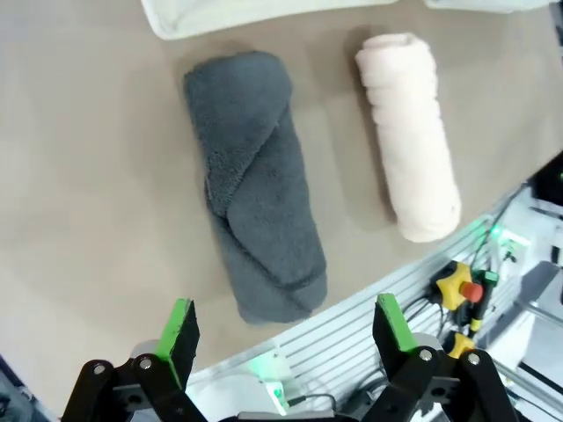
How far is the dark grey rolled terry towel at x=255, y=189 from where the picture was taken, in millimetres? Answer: The dark grey rolled terry towel at x=255, y=189 is at a depth of 225 millimetres.
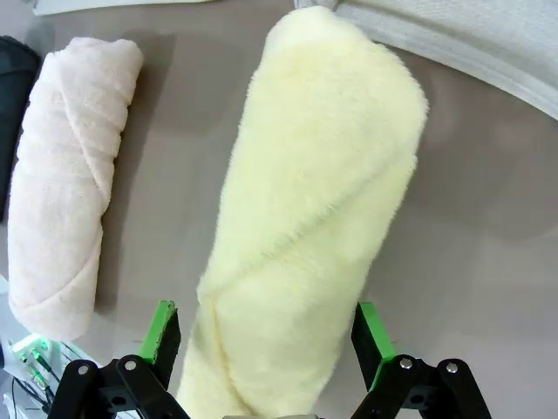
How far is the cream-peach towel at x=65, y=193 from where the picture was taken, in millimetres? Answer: The cream-peach towel at x=65, y=193 is at a depth of 164 millimetres.
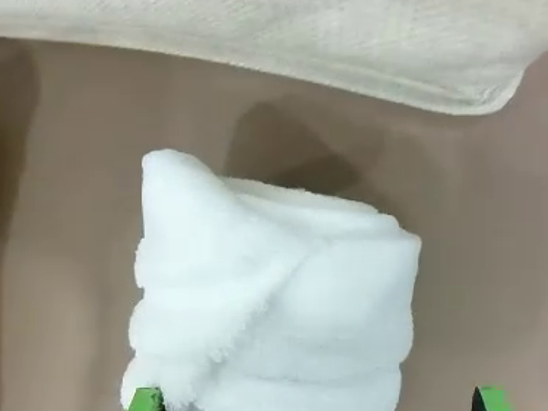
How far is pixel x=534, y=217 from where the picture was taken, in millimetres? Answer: Pixel x=534, y=217 is at a depth of 176 millimetres.
